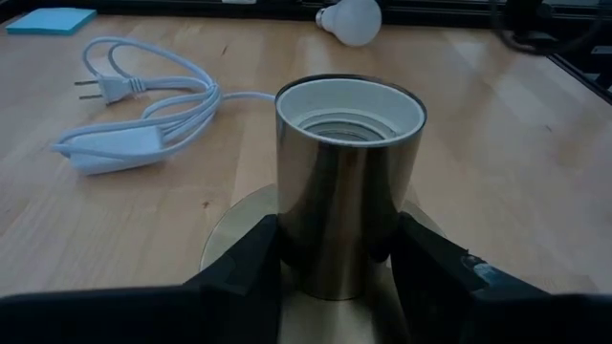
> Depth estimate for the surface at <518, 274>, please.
18.0 centimeters
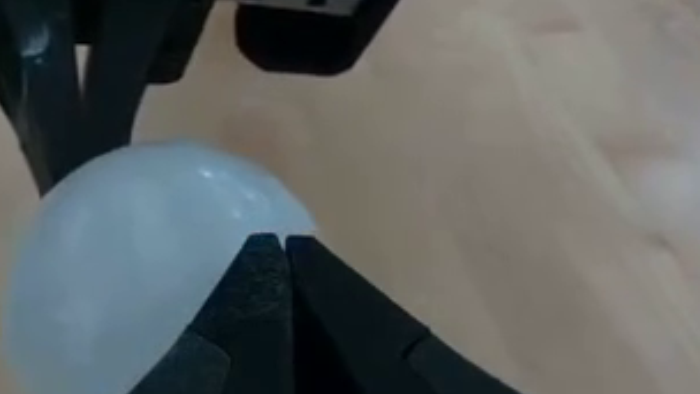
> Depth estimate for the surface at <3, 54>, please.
16.8 centimeters
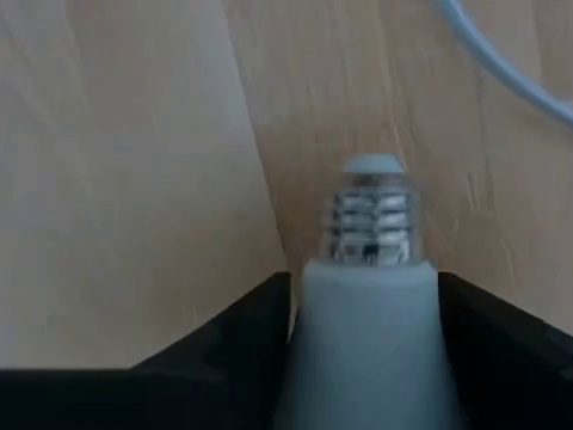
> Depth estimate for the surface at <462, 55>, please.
10.7 centimeters
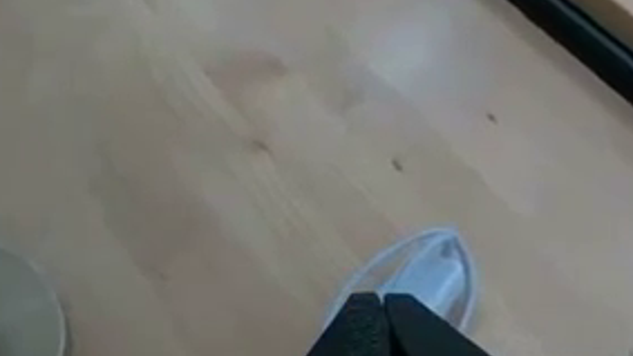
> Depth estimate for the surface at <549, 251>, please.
35.1 centimeters
